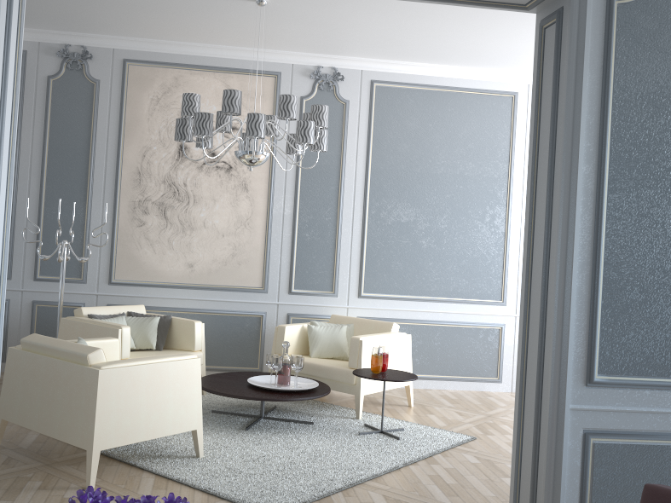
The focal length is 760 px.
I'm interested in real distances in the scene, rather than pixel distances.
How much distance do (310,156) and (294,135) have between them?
114 cm

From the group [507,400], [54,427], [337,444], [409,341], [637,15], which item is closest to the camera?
[637,15]

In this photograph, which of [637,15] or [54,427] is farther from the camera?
[54,427]

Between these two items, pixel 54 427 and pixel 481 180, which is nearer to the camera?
pixel 54 427

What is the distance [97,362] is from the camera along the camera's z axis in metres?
3.62

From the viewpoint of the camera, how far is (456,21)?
16.8 feet

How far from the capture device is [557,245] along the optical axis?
9.24 ft

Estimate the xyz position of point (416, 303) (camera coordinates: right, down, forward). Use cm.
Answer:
(68, 44, 647)

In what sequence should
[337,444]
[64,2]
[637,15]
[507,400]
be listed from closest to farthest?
[637,15], [337,444], [64,2], [507,400]

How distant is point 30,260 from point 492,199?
3.87 m

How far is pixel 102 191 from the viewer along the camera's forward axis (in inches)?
238

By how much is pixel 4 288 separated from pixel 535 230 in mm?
2023

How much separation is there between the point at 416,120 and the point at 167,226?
227 cm

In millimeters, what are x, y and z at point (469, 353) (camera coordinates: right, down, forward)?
(1139, 867, 6557)

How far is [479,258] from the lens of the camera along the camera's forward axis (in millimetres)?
6553

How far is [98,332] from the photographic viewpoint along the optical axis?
5076 mm

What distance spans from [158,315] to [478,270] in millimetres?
2722

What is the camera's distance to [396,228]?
6.43 metres

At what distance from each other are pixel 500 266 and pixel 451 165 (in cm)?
96

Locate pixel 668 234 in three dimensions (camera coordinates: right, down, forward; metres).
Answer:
(1.23, -0.06, 2.86)

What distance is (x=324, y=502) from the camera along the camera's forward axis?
354cm

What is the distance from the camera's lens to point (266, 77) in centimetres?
622

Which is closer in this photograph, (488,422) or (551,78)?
(551,78)
